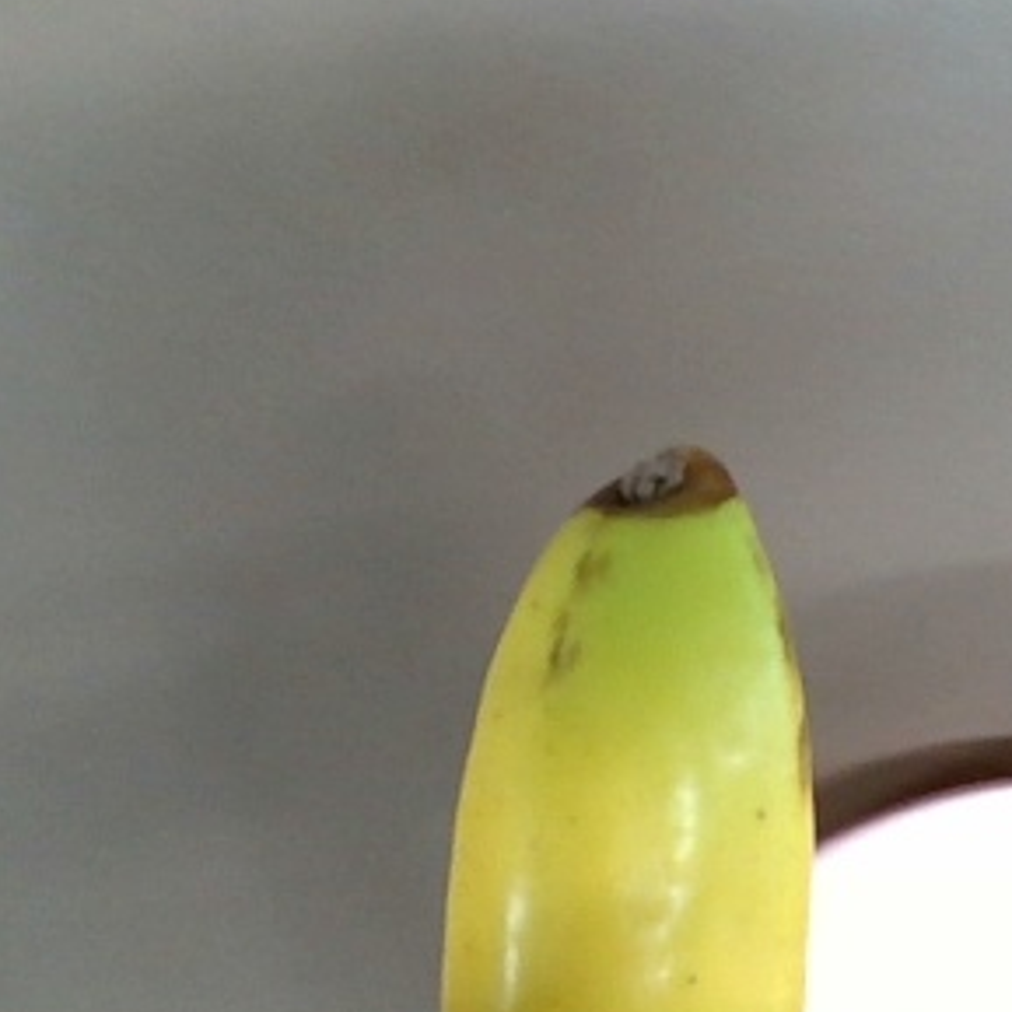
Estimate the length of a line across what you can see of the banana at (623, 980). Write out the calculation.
Actual size ≈ 3.6 cm
Edges: (446, 973), (803, 989)
Size in the image = √((803 − 446)² + (989 − 973)²) = 357 px
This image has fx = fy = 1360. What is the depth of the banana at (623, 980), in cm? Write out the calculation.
Distance = focal length × actual size / size in the image = 1360 × 3.6 / 357 = 13.7 cm
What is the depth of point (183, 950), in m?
0.330
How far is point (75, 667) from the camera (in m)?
0.297
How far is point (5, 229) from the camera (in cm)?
25.7
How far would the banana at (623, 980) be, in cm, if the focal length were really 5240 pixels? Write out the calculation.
Distance = focal length × actual size / size in the image = 5240 × 3.6 / 357 = 52.8 cm
